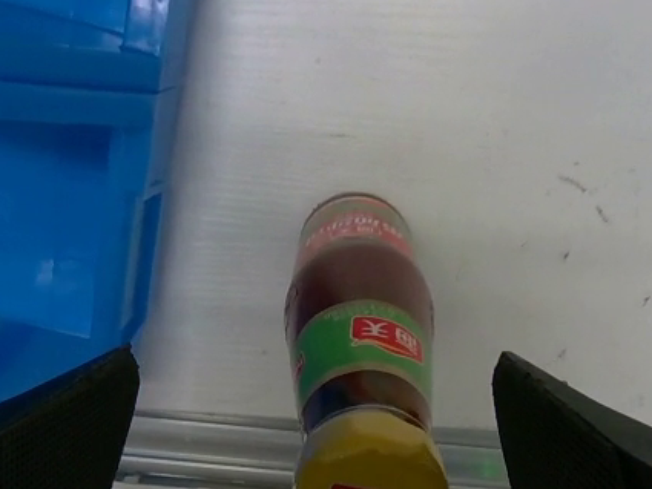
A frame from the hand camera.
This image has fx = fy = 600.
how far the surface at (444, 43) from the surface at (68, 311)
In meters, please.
They're about 0.228m apart.

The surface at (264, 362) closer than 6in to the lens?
no

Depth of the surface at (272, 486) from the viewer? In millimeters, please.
Somewhere near 350mm.

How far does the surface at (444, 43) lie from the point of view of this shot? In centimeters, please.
Estimated at 27.4cm.

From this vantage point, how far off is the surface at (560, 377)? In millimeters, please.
The surface at (560, 377) sits about 321mm away.

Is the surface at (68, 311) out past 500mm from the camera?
no

